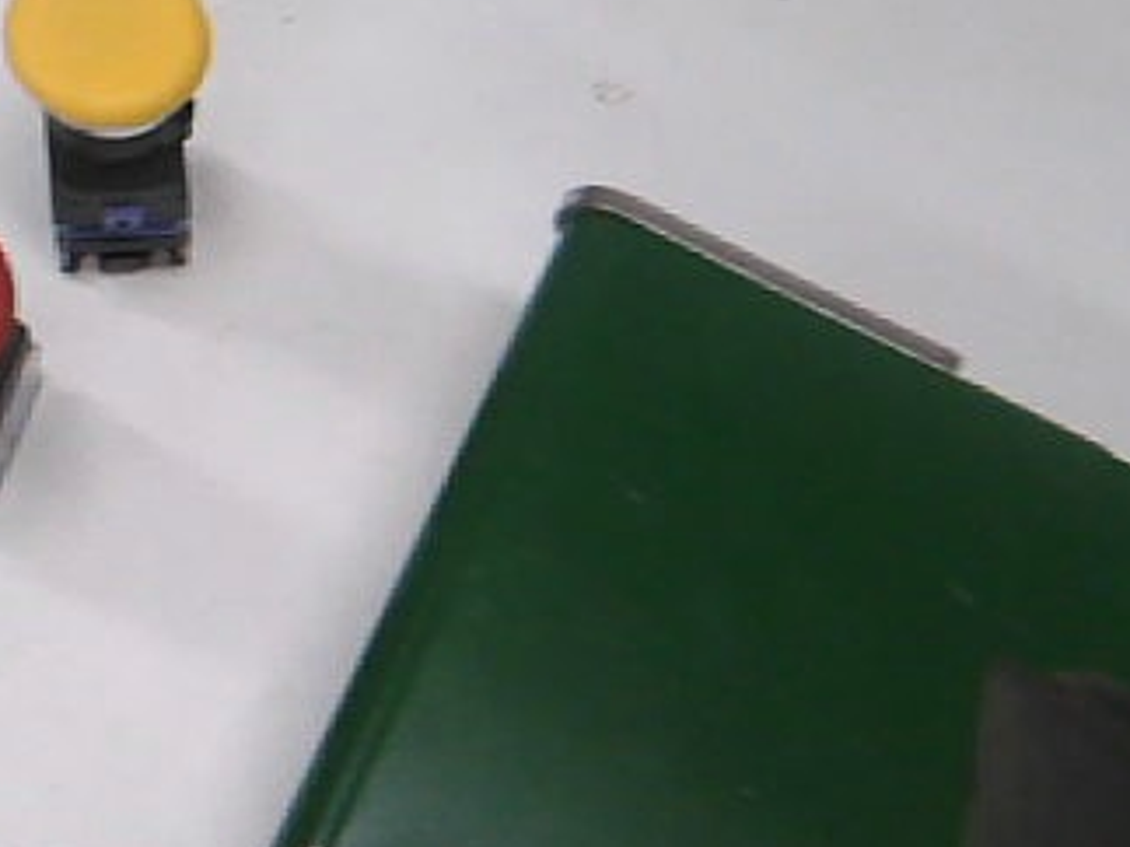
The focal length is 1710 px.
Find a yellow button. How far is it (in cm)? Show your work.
Location: (103, 29)
Endpoints: (8, 38), (208, 38)
Apparent size = 208 - 8 = 200 px
Physical size ~ 3.7 cm
Distance = focal length * physical size / apparent size = 1710 * 3.7 / 200 = 31.6 cm
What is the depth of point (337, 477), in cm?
37.5
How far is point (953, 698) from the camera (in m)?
0.307
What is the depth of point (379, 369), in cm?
38.6
